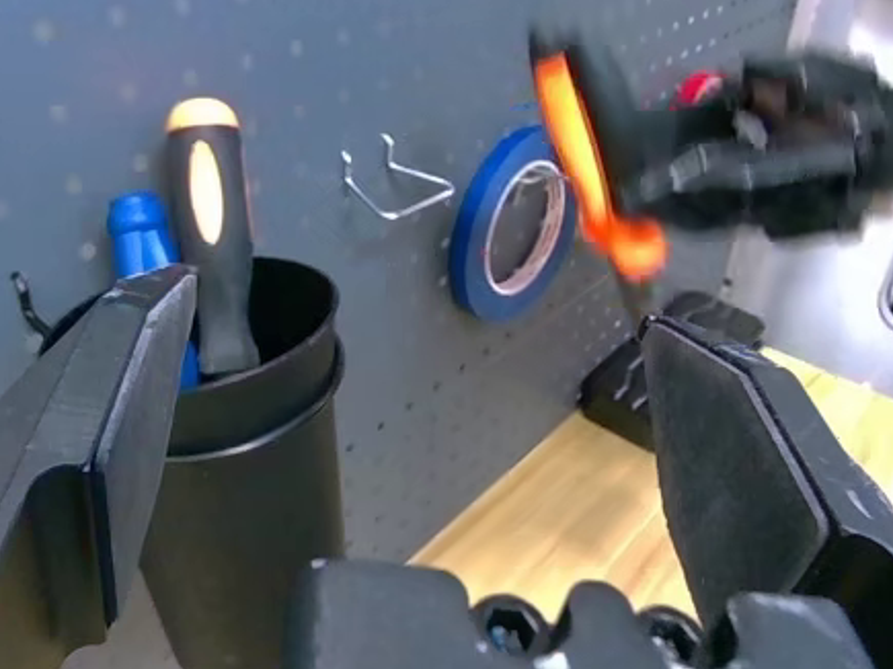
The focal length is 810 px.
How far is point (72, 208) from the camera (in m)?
0.27
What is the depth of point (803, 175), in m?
0.29
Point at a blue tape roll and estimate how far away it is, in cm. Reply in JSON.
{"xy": [522, 156], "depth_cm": 43.6}
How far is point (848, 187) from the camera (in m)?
0.30
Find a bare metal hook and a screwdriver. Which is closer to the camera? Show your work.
Bare metal hook: at (444, 193), depth ≈ 40.8 cm
Screwdriver: at (206, 163), depth ≈ 24.6 cm
Depths: 24.6 < 40.8
Closer to the camera: screwdriver
